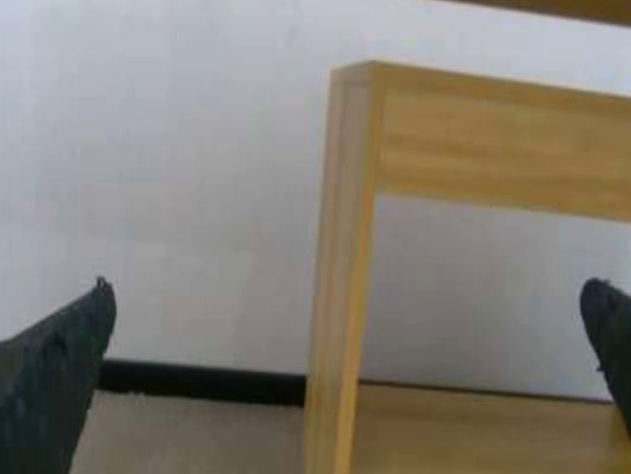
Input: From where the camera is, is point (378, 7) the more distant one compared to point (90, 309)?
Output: Yep
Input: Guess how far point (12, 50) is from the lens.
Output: Around 96.4 centimeters
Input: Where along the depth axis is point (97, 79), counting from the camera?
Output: Around 98.2 centimeters
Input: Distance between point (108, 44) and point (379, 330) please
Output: Around 61.1 centimeters
